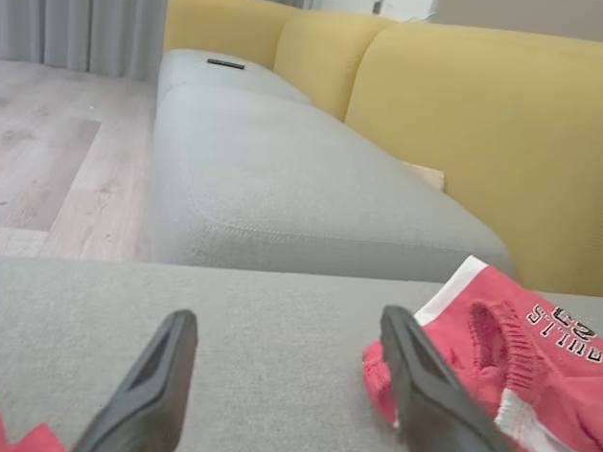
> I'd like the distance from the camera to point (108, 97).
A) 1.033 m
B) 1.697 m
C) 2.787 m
C
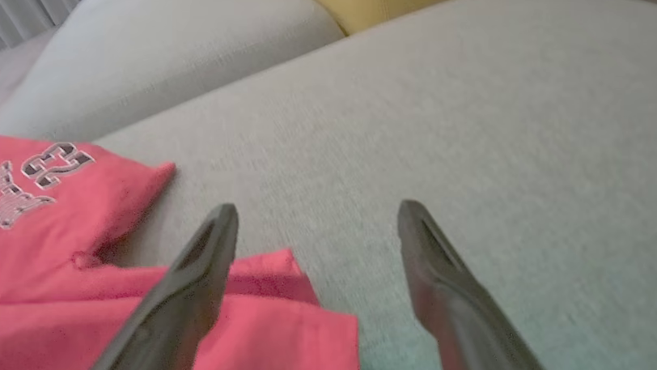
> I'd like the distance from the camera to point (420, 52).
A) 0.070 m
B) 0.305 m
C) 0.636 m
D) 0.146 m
B
